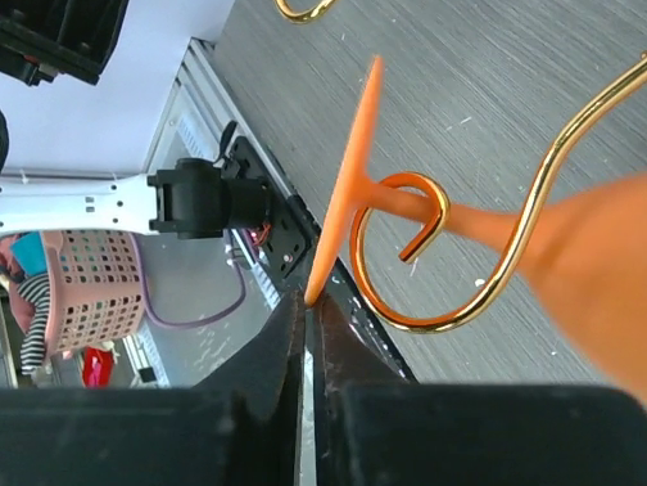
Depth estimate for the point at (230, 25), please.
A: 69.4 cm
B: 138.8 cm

A

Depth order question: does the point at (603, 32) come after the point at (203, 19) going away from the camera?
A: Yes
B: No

B

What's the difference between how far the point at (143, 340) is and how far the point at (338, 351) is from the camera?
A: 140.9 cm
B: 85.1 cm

B

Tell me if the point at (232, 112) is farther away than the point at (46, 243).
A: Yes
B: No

B

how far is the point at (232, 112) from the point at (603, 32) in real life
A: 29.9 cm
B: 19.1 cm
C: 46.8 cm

C

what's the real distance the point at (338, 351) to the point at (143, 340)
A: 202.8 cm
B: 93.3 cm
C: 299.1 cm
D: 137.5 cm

B

